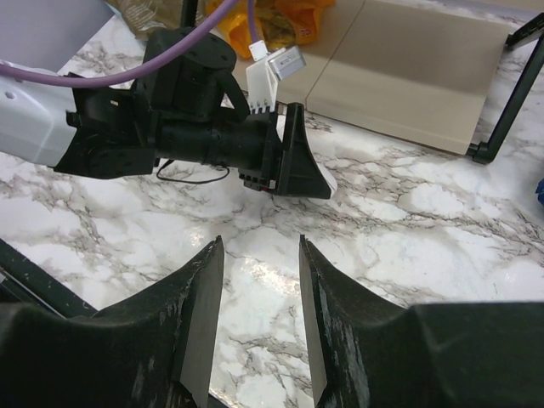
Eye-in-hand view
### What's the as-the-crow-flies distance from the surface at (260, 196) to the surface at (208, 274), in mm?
approx. 352 mm

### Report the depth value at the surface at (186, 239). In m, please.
approx. 0.456 m

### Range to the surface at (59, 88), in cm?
approx. 25.7 cm

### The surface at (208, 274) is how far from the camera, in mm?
approx. 117 mm

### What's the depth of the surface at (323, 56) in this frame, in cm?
approx. 52.9 cm

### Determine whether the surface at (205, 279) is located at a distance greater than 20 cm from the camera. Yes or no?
no

